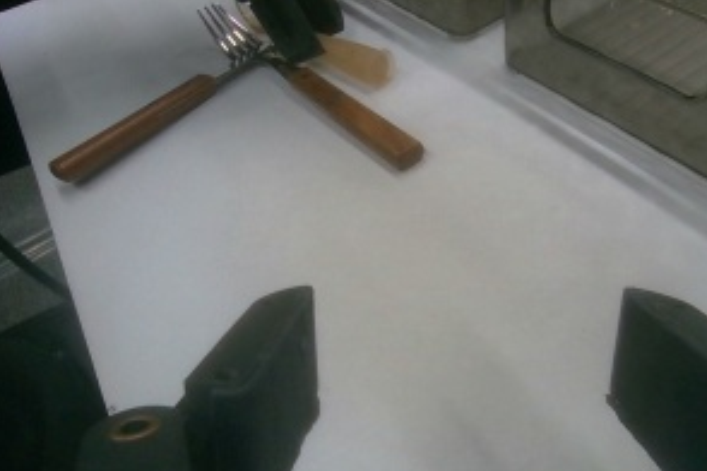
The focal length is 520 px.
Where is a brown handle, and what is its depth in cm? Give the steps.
Pixel: (90, 157)
Endpoints: (57, 176), (214, 83)
Size in the image = sqrt((214 - 57)^2 + (176 - 83)^2) = 182 px
Actual size: about 9.7 cm
Distance from the camera = focal length * actual size / size in the image = 520 * 9.7 / 182 = 27.7 cm
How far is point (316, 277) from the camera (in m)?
0.214
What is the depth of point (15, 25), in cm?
39.1
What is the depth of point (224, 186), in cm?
25.5
